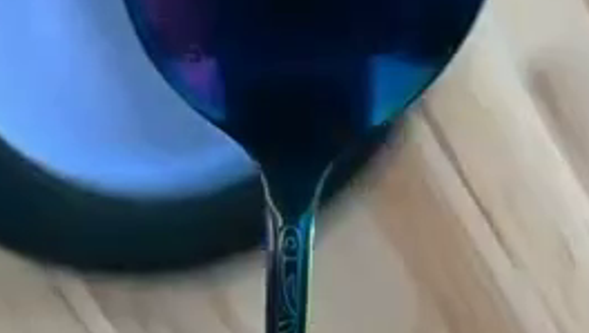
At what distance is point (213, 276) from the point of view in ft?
1.122

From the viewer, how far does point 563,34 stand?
0.359 meters

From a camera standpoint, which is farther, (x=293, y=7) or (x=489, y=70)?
(x=489, y=70)

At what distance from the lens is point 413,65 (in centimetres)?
10.0

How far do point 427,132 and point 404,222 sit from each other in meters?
0.043

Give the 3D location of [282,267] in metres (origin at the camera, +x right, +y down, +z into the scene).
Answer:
(-0.002, 0.014, 0.099)

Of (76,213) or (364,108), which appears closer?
(364,108)

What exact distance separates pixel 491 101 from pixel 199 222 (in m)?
0.148

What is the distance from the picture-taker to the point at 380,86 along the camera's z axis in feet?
0.328

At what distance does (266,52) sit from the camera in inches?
3.88

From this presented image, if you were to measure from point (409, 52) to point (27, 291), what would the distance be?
28.3 centimetres

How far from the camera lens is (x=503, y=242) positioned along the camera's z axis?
35.7 centimetres

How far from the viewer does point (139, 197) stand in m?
0.338

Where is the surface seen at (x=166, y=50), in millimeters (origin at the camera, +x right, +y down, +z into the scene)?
(-17, -15, 98)

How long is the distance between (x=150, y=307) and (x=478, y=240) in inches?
6.32

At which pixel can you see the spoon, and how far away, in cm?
(302, 12), 9.8 cm

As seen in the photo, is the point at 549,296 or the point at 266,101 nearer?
the point at 266,101

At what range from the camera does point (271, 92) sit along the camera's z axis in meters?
0.099
